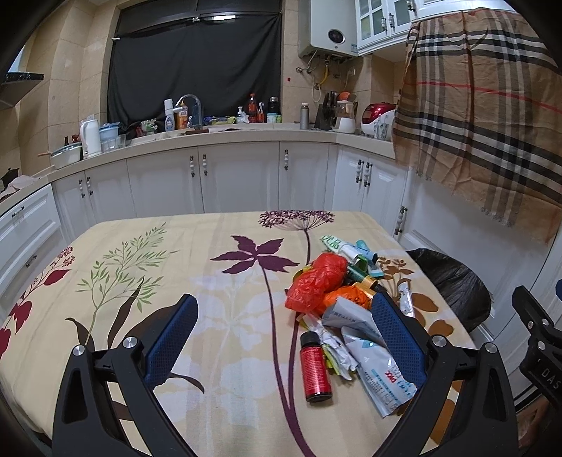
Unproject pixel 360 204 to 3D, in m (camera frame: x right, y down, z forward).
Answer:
(0.386, -0.157, 1.029)

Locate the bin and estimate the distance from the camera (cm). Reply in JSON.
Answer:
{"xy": [453, 281], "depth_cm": 43.4}

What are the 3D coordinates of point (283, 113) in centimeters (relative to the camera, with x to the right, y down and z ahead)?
(0.0, -96.6, 150.6)

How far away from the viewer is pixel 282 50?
124.0 cm

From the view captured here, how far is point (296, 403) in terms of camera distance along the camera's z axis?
0.485ft

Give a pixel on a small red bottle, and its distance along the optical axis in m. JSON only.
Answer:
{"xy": [315, 367], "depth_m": 0.162}

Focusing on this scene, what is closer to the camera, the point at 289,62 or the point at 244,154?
the point at 244,154

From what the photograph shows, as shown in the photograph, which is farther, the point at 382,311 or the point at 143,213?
the point at 143,213

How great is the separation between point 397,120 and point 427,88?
16.3 centimetres

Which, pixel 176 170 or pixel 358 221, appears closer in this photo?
pixel 358 221

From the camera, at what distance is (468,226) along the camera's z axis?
0.452 m

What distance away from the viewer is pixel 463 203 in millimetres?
463

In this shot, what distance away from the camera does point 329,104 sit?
1.340 meters

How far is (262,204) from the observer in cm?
125.1

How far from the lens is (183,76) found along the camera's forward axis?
1217 mm

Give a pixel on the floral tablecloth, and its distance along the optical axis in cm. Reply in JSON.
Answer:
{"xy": [210, 281], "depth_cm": 28.7}

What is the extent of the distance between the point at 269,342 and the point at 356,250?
0.619 feet

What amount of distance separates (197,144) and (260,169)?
37.2 centimetres

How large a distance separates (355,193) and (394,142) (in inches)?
18.88

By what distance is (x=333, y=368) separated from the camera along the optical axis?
0.177 m
